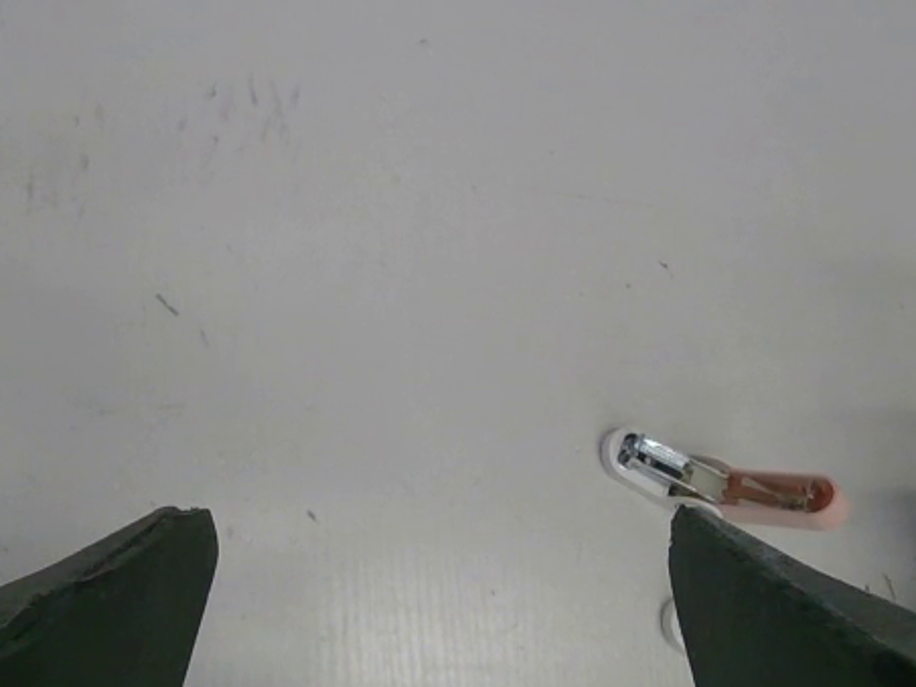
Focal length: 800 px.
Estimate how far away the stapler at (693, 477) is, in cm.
35.6
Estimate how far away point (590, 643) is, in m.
0.372
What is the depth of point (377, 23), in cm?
41.2
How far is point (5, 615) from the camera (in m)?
0.092
